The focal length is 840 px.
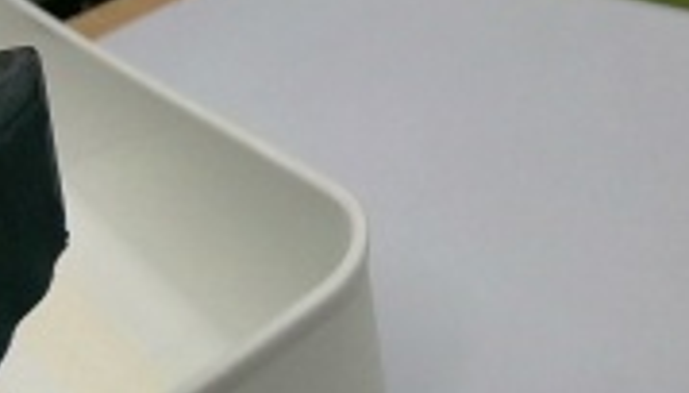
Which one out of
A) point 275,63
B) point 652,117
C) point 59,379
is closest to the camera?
point 59,379

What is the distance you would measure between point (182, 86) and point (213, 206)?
0.721 ft

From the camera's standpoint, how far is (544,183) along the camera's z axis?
30.4 cm

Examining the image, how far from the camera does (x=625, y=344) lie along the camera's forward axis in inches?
9.40

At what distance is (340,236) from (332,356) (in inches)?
0.98

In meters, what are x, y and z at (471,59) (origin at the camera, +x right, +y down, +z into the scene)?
(0.060, -0.064, 0.386)

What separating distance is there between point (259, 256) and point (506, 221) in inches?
4.56

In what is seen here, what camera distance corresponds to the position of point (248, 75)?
41.6cm

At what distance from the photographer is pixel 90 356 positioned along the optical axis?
273 millimetres

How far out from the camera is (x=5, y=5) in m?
0.29

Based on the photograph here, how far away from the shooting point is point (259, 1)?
1.604 feet

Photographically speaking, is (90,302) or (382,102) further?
(382,102)

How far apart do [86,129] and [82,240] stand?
0.06 m

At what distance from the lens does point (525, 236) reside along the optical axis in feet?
0.93

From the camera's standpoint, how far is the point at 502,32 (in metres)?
0.40

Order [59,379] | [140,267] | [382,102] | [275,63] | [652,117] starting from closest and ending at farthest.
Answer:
[59,379] → [140,267] → [652,117] → [382,102] → [275,63]

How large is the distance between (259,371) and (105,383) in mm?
142

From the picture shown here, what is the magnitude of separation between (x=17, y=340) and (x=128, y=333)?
0.127 ft

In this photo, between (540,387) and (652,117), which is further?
(652,117)

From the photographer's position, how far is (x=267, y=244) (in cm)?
19.7

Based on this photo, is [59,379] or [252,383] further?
[59,379]

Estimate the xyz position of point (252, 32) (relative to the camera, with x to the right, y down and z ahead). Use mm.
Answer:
(-51, -91, 458)

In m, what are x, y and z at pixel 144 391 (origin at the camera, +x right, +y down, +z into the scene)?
(-0.059, 0.057, 0.257)
